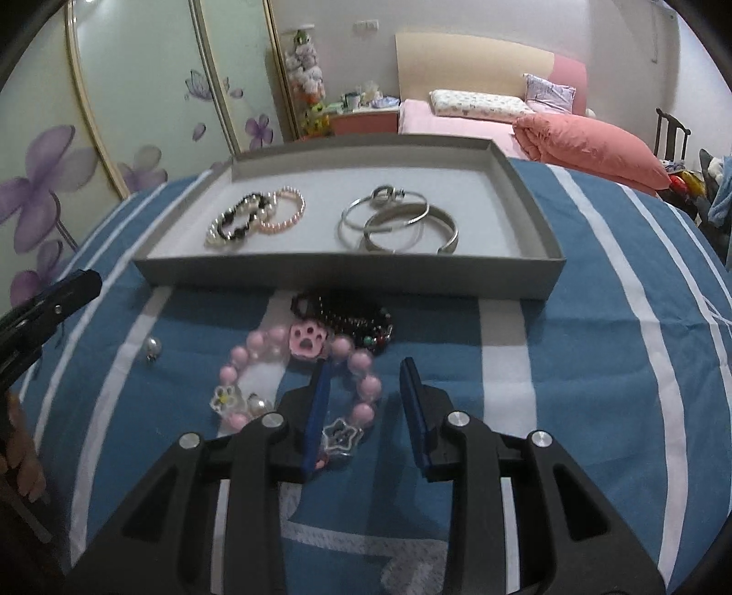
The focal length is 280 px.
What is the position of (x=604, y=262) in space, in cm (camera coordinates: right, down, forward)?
(19.6, -2.9, 16.6)

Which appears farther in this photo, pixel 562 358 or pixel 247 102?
pixel 247 102

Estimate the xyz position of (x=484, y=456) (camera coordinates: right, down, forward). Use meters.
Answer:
(0.031, 0.041, 0.060)

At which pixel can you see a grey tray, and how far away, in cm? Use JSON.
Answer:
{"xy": [347, 274], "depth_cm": 15.6}

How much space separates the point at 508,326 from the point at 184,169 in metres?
1.390

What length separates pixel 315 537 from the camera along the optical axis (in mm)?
87

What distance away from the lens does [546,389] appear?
117 millimetres

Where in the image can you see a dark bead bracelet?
(352, 317)

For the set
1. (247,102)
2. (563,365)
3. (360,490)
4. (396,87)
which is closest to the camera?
(360,490)

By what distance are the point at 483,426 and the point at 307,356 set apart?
0.093 meters

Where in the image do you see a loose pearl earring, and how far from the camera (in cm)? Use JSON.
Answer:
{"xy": [153, 347], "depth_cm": 15.3}

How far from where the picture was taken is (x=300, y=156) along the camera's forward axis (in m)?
0.299

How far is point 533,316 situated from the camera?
146mm

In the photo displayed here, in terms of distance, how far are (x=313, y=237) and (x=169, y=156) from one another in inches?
47.12

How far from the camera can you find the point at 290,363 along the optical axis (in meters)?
0.146

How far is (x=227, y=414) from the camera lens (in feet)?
0.394

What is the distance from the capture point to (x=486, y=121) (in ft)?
4.268

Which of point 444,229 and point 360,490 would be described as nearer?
point 360,490

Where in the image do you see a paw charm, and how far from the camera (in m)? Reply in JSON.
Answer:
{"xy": [307, 340], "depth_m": 0.143}

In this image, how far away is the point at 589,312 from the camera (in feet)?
0.461

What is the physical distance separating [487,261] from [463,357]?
0.051 meters
